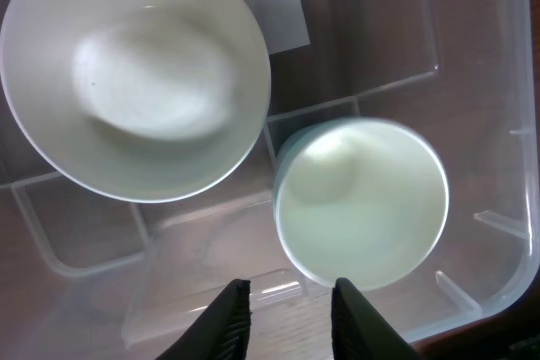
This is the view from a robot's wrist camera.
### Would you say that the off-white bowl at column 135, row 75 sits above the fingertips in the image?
Yes.

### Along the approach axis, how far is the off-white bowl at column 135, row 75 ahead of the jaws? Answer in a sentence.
Counting only the direction the gripper points, the off-white bowl at column 135, row 75 is ahead of the jaw tips by 0.133m.

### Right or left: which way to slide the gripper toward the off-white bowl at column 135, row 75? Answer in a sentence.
From the hand's current position, the off-white bowl at column 135, row 75 is to the left.

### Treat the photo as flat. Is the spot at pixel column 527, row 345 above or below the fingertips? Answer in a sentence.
In the photo, the spot at pixel column 527, row 345 is below the fingertips.

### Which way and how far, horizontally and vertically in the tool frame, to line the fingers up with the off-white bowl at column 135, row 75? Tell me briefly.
Move 0.090m left and 0.043m up.

